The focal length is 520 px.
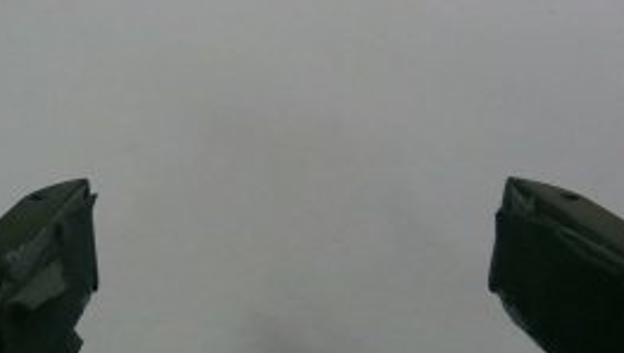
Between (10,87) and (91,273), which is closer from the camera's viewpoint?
(91,273)

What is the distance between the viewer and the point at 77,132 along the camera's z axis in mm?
181

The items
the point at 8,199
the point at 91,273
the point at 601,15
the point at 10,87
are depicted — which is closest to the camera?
the point at 91,273

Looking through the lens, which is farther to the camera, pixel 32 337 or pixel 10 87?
pixel 10 87

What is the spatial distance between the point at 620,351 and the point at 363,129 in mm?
135

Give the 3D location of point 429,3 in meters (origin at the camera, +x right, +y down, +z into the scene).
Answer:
(0.055, -0.081, 0.254)

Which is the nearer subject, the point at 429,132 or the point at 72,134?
the point at 72,134

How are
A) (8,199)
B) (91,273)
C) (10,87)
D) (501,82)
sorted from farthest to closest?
(501,82) > (10,87) > (8,199) > (91,273)

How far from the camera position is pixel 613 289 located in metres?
0.074

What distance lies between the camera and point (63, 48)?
20.5 centimetres

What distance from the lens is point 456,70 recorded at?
22.8 cm

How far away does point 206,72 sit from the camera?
208 mm

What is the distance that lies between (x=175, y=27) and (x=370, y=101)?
90mm

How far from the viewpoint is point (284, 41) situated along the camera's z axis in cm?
22.5

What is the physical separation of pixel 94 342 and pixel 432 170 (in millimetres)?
128

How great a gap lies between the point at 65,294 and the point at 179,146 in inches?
4.26

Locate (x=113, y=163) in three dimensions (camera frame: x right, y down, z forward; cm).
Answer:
(-7.0, -0.5, 17.6)

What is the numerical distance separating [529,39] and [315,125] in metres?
0.115

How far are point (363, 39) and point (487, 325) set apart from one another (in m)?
0.130

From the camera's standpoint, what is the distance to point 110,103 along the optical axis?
19.2cm

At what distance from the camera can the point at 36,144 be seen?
17.6cm

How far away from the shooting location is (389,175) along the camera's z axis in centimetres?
19.0

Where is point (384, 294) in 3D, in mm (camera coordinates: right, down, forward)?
(22, 36, 162)
